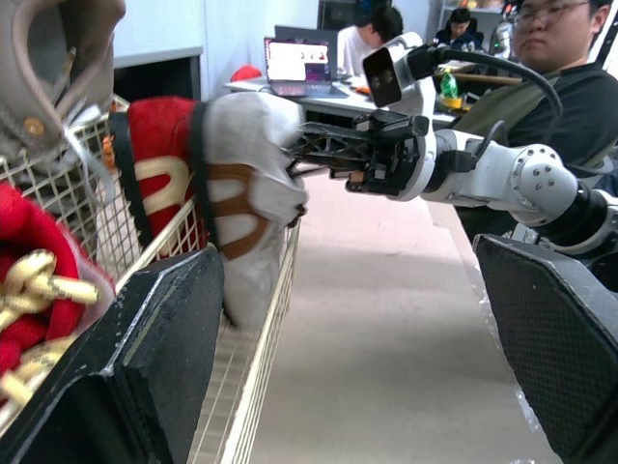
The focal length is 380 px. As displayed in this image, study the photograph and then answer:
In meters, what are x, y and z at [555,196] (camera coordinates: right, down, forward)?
(0.200, -0.027, 0.306)

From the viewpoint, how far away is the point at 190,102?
25.4 cm

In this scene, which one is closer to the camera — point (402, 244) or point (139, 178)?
point (139, 178)

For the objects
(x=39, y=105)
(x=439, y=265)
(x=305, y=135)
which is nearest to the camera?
(x=39, y=105)

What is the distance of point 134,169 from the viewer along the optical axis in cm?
24.1

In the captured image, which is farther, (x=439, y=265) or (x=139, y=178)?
(x=439, y=265)

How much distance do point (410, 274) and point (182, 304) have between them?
39.8cm

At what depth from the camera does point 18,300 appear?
0.412 feet

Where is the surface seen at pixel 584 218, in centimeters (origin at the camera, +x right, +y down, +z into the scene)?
(23.1, -0.9, 31.5)

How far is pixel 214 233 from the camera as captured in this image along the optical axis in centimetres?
26.7

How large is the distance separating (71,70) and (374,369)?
31.2 cm

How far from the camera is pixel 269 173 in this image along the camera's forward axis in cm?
24.8

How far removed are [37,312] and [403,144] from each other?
231 mm

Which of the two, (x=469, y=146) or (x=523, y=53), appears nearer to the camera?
(x=469, y=146)

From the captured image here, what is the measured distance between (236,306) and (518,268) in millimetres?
244

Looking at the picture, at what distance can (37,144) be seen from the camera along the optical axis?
0.193 metres

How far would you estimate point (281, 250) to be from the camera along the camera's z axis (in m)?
0.296

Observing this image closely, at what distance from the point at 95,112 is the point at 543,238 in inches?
15.20

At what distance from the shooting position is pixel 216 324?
0.093 metres

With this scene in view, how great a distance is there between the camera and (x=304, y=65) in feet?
5.006

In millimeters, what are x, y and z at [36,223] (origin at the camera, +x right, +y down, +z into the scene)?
(-93, -2, 127)

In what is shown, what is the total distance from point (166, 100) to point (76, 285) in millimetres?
164

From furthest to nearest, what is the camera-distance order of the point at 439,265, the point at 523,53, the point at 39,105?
the point at 523,53 → the point at 439,265 → the point at 39,105
